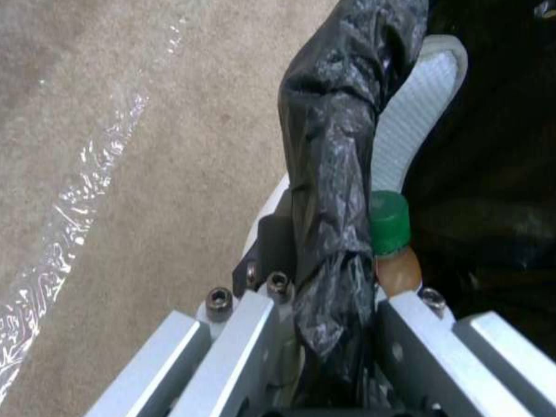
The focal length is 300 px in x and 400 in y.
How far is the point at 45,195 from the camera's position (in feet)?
1.204

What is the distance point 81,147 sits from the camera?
400mm

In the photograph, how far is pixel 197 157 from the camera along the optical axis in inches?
18.01

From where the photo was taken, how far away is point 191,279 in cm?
39.8

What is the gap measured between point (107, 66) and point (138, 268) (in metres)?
0.244

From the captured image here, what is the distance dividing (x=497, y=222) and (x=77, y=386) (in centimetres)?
40.9

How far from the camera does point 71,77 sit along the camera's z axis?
16.80 inches

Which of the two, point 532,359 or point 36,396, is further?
point 36,396

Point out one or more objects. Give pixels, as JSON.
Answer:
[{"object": "green-capped bottle", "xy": [391, 219]}]

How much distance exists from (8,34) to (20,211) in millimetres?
206

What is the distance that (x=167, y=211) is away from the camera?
0.415 meters

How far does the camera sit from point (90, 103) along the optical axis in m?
0.424

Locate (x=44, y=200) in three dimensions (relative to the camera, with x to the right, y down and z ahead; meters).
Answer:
(-0.287, -0.007, 0.364)

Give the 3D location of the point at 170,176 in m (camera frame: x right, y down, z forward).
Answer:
(-0.155, -0.035, 0.432)

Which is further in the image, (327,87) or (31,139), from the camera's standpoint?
(31,139)

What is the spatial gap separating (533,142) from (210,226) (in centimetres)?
35.6

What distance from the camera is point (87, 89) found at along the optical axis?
429 millimetres

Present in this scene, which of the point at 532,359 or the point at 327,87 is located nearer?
the point at 532,359
